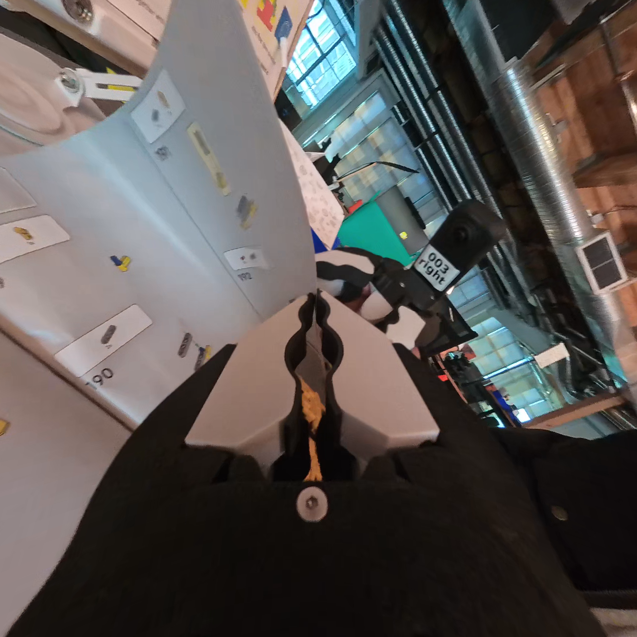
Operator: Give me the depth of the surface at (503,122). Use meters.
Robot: About 2.934 meters
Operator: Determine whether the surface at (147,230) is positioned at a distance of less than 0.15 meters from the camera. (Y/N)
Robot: N
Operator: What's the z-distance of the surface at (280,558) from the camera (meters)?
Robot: About 0.043 meters
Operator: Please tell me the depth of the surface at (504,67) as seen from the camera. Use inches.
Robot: About 99.0 inches
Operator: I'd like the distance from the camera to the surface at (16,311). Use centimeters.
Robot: About 13.7 centimeters
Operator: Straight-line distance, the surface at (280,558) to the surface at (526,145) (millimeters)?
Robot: About 4054 millimeters
